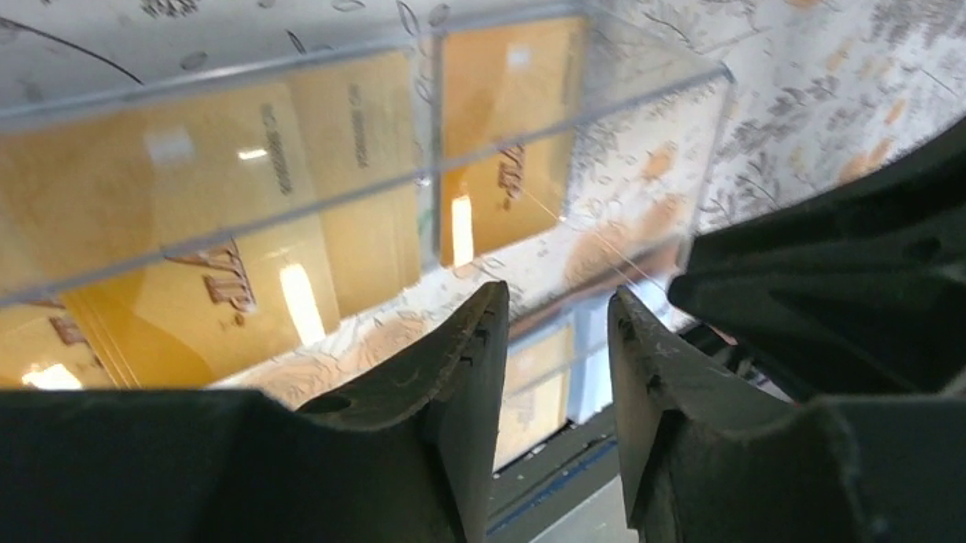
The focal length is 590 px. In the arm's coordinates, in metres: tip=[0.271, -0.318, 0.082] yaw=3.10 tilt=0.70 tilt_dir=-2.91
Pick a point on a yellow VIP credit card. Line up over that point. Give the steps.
Yellow VIP credit card: at (514, 62)
Going straight down, the gripper lands at: (421, 169)
Offset right in the picture ≈ 0.037 m
Offset up in the picture ≈ 0.027 m
Picture right, in the arm's axes = (cos(yaw), sin(yaw)) = (cos(3.10), sin(3.10)) = (-0.999, 0.042)
Picture up, in the arm's axes = (-sin(yaw), cos(yaw)) = (-0.042, -0.999)
Move = offset right × picture right + offset up × picture up = 0.037 × (-0.999, 0.042) + 0.027 × (-0.042, -0.999) = (-0.038, -0.025) m
Goal = tip + move = (0.271, -0.318) + (-0.038, -0.025) = (0.233, -0.343) m
Length of the move = √((-0.038)² + (-0.025)²) = 0.045 m
Lined up already (within 0.02 m)? 0.045 ≥ 0.02, so no
